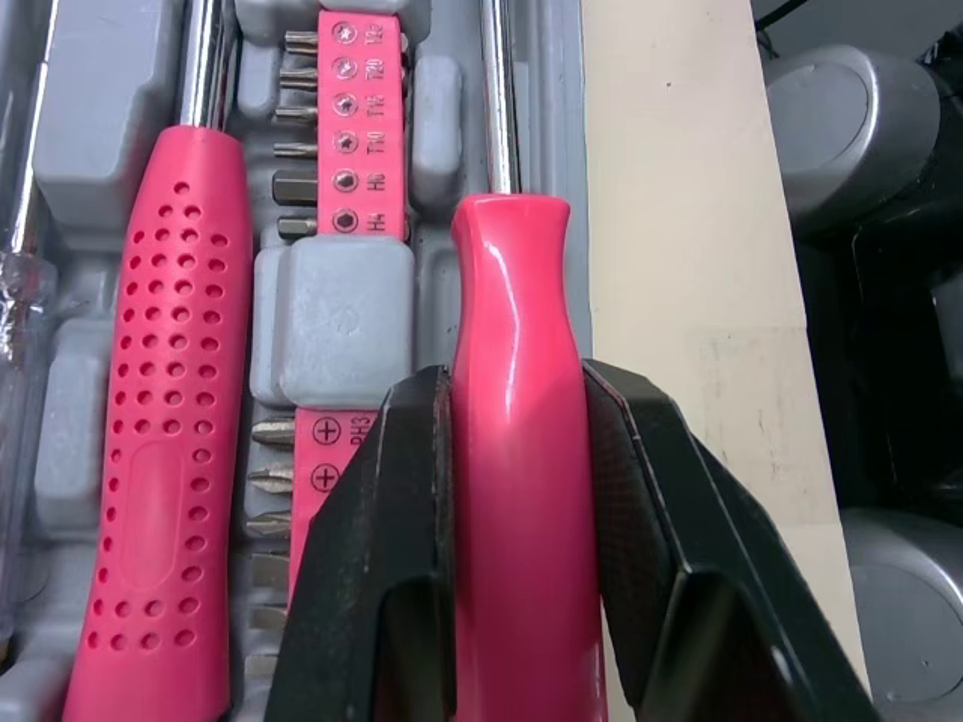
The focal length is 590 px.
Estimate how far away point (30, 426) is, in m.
0.099
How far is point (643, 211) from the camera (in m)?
0.131
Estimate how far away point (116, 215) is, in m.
0.103
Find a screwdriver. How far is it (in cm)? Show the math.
Position in the image: (510, 271)
Endpoints: (455, 362), (580, 360)
Span in pixels = √((580 − 455)² + (362 − 360)²) = 125 px
Physical span ≈ 1.9 cm
Depth = focal length × physical span ÷ span in pixels = 590 × 1.9 ÷ 125 = 9.0 cm
